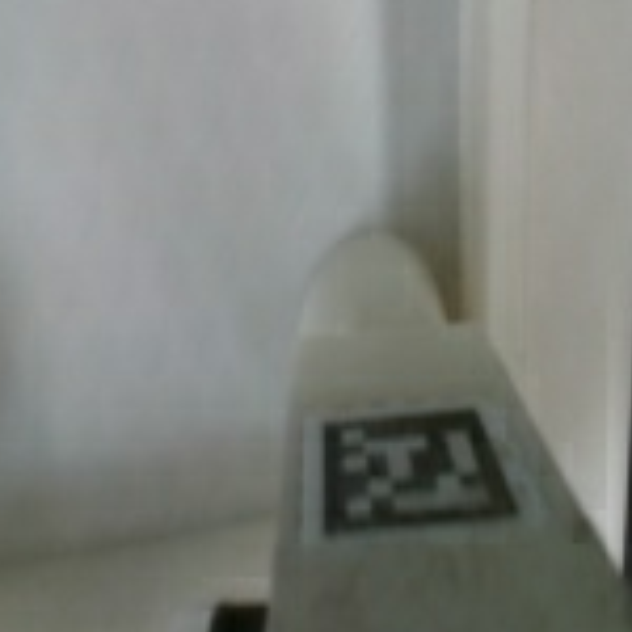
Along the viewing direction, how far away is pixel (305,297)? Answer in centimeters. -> 14cm.
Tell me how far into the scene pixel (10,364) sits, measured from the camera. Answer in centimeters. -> 14cm.
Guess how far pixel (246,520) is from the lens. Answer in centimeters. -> 15cm.
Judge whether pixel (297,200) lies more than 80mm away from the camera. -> Yes.
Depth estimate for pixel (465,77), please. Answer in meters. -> 0.13m.
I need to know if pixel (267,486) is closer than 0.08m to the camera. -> No.
